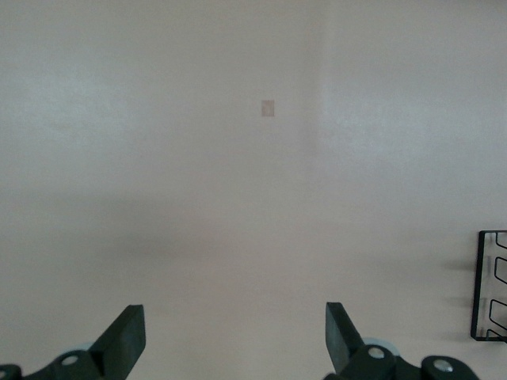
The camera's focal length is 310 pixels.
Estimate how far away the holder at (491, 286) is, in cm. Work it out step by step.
Real size: about 22.6 cm
Edges: (488, 230), (488, 340)
Size in the image = 340 - 230 = 110 px
Distance = focal length * real size / size in the image = 310 * 22.6 / 110 = 63.7 cm
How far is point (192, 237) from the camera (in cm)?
59.3
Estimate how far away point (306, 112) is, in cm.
56.8
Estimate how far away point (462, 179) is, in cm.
58.6
